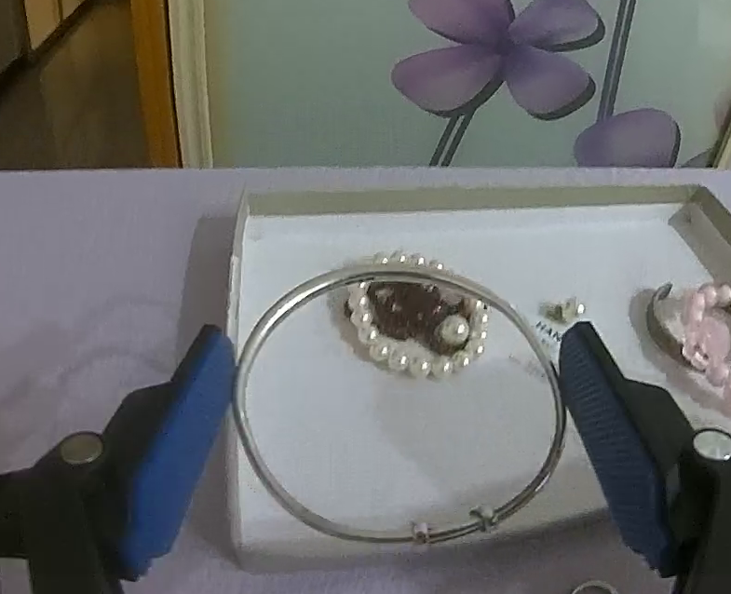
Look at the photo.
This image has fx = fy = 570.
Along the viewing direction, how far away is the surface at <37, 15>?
211.1 cm
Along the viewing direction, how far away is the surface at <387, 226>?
31.2 cm
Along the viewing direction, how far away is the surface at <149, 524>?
7.4 cm
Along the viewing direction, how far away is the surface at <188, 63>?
60.5 cm
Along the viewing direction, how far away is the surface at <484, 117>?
71.9 cm
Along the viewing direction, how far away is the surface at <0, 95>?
186.2 cm
